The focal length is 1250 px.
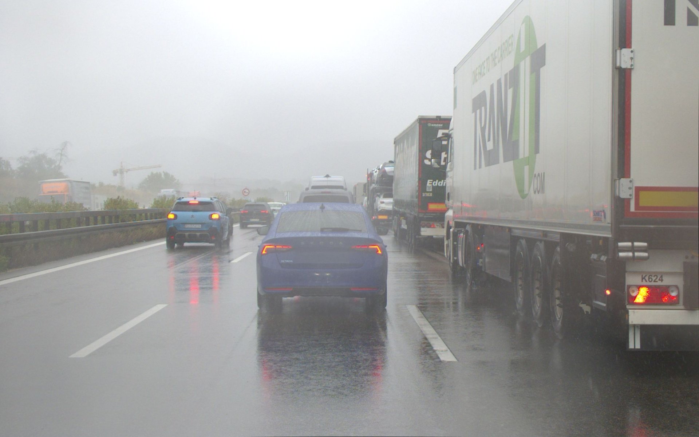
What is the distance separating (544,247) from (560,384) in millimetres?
1104

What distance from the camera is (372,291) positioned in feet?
51.9

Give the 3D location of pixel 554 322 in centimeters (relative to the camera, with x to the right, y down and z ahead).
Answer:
(167, 87, 1004)

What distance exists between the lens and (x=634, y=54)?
9.98m

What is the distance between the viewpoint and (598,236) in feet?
33.0

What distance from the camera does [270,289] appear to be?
1576cm

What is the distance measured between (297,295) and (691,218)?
6761mm

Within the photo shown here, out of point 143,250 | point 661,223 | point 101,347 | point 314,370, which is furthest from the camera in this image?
point 143,250

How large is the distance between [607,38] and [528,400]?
9.67ft

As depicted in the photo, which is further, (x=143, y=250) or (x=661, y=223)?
(x=143, y=250)

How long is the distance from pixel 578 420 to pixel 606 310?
2.97 ft

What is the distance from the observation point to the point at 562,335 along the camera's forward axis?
10.1m

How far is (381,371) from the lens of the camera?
620 inches

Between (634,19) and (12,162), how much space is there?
45.6ft

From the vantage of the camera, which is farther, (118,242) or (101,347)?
(118,242)

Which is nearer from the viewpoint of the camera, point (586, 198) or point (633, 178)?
point (633, 178)

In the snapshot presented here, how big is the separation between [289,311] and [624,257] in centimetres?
659

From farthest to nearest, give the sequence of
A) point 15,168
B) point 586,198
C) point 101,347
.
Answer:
1. point 15,168
2. point 101,347
3. point 586,198

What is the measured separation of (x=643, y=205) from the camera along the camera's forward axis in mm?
9962

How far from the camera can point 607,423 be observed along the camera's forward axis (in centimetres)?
992

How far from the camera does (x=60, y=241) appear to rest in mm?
32524

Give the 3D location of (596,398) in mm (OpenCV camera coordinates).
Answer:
(2001, 1472, 10013)

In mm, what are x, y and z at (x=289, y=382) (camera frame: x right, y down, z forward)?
(-728, 2109, 15765)
